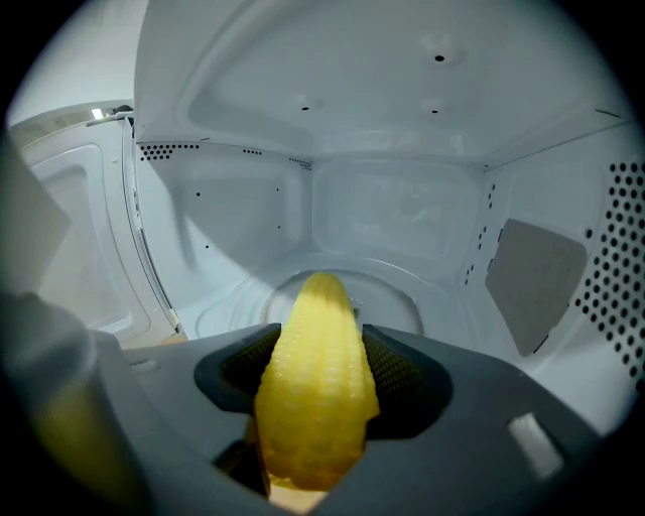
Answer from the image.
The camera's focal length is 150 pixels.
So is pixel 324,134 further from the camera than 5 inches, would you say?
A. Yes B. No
A
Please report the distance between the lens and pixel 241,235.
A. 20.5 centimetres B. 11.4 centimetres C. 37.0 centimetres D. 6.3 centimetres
A
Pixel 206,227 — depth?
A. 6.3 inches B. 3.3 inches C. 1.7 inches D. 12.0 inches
A
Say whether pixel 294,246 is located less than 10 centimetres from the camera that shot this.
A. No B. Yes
A
